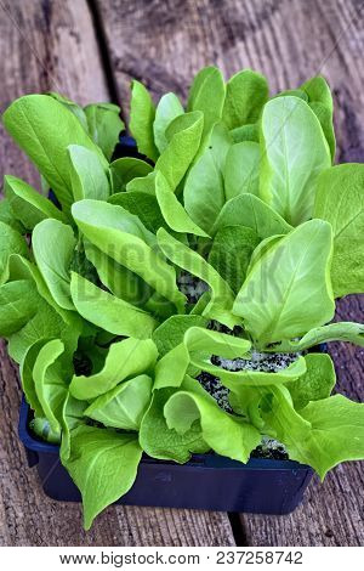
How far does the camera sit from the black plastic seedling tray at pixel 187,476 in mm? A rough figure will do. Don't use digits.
Seven hundred twenty-four millimetres.
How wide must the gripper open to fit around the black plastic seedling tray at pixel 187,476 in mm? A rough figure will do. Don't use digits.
One hundred forty-six millimetres.
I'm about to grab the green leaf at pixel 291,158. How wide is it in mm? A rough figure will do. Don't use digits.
Thirty-four millimetres.
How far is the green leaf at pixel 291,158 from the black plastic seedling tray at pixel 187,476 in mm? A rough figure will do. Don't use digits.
One hundred sixty-eight millimetres.
